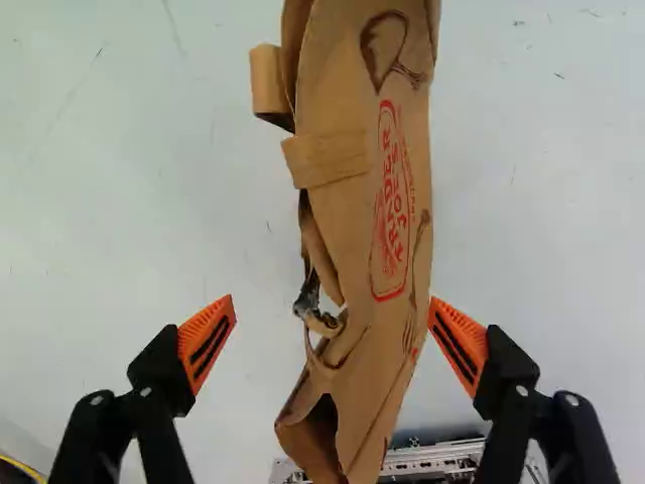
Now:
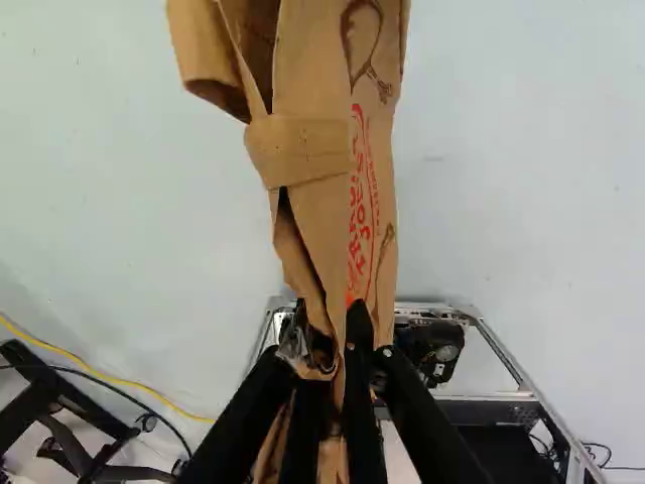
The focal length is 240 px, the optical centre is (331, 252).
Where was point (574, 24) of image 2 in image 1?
[560, 105]
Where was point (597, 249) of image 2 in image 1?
out of view
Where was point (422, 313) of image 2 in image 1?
[460, 460]
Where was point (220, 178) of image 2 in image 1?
hidden
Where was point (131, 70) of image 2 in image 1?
[92, 275]
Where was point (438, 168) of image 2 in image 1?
hidden
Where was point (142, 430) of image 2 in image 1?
out of view
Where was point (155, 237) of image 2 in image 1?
hidden
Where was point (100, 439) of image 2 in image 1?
out of view
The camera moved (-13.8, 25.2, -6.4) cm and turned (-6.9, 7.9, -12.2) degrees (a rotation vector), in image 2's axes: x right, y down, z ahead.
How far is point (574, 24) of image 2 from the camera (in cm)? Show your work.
In image 1: (560, 105)
Lens distortion: too large to triangulate
Estimated depth ≈ 42.5 cm
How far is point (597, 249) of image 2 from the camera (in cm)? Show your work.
In image 1: out of view, so can't triangulate
Estimated depth ≈ 62.7 cm
